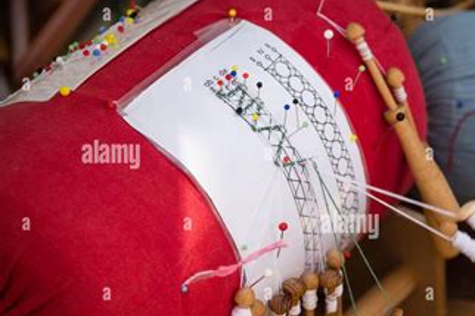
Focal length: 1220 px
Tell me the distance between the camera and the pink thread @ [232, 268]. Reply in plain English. Looks like 50.1 cm.
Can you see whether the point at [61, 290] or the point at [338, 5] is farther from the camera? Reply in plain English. The point at [338, 5], I'd say.
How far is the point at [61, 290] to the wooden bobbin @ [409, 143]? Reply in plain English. Around 20.2 cm, point to point.
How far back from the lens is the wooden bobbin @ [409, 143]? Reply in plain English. It's roughly 59.0 cm from the lens.
